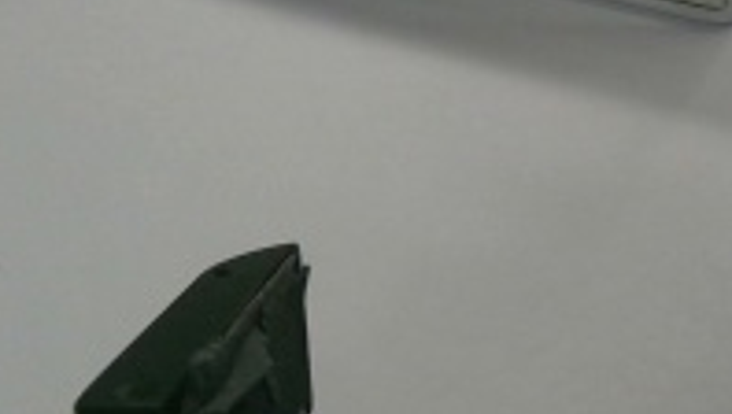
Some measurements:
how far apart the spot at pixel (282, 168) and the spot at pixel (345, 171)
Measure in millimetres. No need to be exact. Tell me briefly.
Straight line: 20 millimetres.
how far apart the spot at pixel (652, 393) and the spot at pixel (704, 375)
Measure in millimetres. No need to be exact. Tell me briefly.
Straight line: 13 millimetres.
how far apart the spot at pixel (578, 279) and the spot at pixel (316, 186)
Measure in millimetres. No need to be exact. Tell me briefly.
Straight line: 83 millimetres.
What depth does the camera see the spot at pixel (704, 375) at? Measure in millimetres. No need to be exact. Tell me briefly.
Estimated at 173 millimetres.
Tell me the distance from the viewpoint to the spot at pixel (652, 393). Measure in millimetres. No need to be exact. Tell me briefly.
That's 173 millimetres.
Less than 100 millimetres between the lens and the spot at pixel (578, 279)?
No
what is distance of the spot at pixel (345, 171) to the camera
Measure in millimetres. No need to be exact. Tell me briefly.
Approximately 241 millimetres.
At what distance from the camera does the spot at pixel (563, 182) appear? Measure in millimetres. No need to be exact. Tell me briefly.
Close to 218 millimetres.
